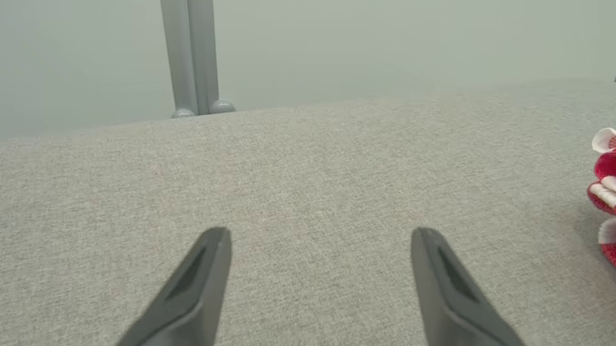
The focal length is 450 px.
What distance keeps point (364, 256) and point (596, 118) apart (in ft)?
1.091

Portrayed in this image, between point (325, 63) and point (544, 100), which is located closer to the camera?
point (544, 100)

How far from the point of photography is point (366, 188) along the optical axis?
11.45 inches

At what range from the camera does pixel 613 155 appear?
25.7 centimetres

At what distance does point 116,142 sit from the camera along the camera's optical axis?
0.343 meters

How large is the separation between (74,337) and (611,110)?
510mm

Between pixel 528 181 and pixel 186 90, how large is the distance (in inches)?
21.01

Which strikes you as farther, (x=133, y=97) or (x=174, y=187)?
(x=133, y=97)

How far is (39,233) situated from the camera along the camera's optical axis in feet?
0.781

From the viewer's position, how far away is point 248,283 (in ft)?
0.698

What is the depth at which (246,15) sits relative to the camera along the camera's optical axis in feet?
2.265

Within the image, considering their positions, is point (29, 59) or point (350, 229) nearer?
point (350, 229)

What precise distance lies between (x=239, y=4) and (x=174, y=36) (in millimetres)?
106

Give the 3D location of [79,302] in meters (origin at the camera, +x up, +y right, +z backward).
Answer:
(-0.059, -0.104, -0.198)

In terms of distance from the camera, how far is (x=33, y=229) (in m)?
0.241

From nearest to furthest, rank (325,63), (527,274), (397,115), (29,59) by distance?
(527,274) < (397,115) < (29,59) < (325,63)

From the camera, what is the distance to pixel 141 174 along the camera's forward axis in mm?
297

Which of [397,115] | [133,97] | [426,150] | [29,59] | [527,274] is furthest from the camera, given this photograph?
[133,97]

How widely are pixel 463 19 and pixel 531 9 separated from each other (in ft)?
0.512

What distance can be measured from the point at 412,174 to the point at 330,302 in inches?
5.26

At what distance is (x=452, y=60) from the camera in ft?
2.858

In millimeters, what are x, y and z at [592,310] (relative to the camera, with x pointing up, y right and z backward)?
(-68, 140, -214)

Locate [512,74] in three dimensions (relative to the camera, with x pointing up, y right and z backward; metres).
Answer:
(0.202, 0.418, -0.943)
